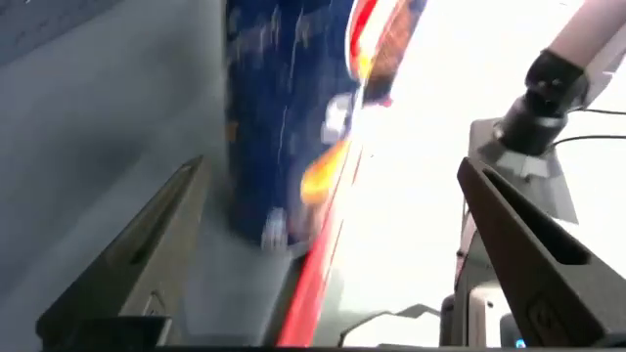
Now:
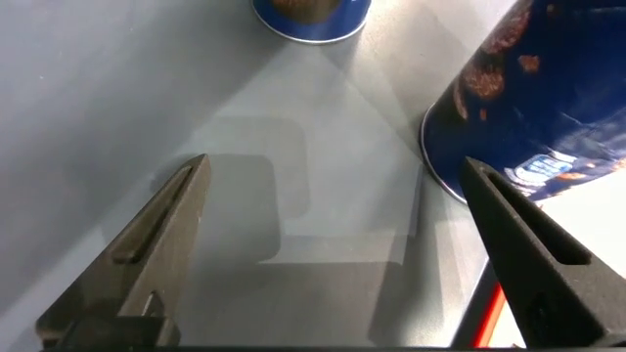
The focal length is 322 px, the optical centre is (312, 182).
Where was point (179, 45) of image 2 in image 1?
[53, 172]
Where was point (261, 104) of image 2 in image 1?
[121, 200]
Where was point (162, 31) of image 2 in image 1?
[38, 164]
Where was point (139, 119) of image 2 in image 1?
[22, 230]
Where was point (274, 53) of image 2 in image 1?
[128, 164]
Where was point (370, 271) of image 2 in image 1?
[205, 290]
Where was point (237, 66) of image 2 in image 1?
[100, 178]
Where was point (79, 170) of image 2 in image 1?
out of view
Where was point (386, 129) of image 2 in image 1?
[212, 199]
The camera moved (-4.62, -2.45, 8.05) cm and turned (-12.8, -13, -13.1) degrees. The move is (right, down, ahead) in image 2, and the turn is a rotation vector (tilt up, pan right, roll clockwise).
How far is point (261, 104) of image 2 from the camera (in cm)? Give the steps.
Match in image 1: (121, 200)
Lens distortion: small
With the camera's turn undone = (121, 200) rotated by (12.8, 13, 13.1) degrees = (214, 97)
Shift in x = 214 - 261 = -47 px
Pixels from centre = 214 - 312 = -98 px
Depth = (focal length · move right - pixels from centre · move ahead) / shift = (322 · (-4.62) - (-98) · 8.05) / (-47) = (-1487.64 - (-788.9)) / (-47) = -698.74 / (-47) = 14.9 cm
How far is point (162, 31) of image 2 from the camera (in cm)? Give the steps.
Match in image 1: (38, 164)
Lens distortion: small
With the camera's turn undone = (38, 164) rotated by (12.8, 13, 13.1) degrees = (151, 49)
Shift in y = 49 - 31 = 18 px
Pixels from centre = 49 - 182 = -133 px
Depth = (focal length · move down - pixels from centre · move ahead) / shift = (322 · (-2.45) - (-133) · 8.05) / 18 = (-788.9 - (-1070.65)) / 18 = 281.75 / 18 = 15.7 cm
